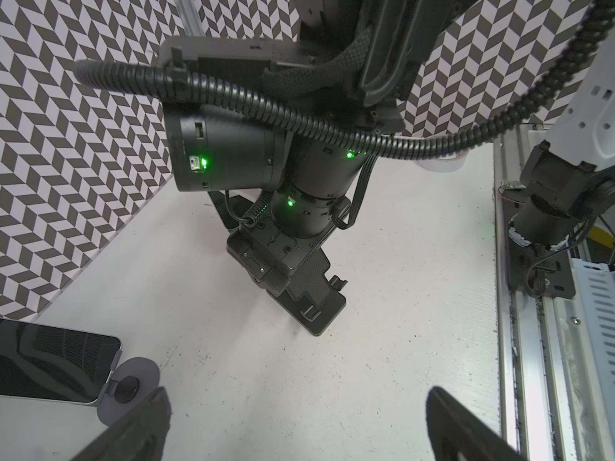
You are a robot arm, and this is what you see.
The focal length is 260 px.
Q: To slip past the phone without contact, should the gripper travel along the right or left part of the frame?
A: right
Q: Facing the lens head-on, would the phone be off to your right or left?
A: right
